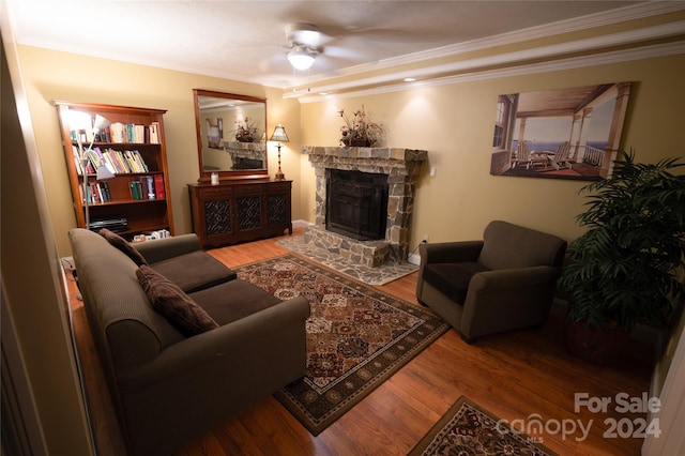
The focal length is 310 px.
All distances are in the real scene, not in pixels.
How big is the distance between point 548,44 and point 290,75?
3329 millimetres

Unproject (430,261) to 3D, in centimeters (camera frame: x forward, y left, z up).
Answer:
(297, -85, -33)

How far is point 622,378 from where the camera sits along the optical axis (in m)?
2.19

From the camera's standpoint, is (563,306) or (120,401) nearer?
(120,401)

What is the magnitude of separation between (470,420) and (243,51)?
13.3 ft

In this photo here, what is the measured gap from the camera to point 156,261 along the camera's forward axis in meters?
2.81

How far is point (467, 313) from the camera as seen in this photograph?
8.00ft

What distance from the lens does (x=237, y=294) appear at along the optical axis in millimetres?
2193

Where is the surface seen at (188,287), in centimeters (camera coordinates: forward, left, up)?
(233, 116, -45)

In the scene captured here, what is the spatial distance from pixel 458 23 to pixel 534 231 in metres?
1.95

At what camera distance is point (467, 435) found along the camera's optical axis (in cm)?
171

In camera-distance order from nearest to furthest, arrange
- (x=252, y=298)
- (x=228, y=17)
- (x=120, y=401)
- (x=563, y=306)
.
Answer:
(x=120, y=401) → (x=252, y=298) → (x=228, y=17) → (x=563, y=306)

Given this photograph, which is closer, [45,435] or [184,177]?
[45,435]

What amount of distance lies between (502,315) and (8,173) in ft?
9.29

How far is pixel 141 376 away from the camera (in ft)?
4.17

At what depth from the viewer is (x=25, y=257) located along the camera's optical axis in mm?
747

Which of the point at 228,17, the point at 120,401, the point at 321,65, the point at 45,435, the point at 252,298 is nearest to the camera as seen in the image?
the point at 45,435

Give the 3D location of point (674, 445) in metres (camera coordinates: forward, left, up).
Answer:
(1.35, -1.45, -0.95)

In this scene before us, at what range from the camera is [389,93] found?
4.20m

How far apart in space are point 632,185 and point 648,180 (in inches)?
3.9

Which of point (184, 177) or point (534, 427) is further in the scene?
point (184, 177)

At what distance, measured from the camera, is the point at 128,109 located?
362 cm

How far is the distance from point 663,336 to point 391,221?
2.70m
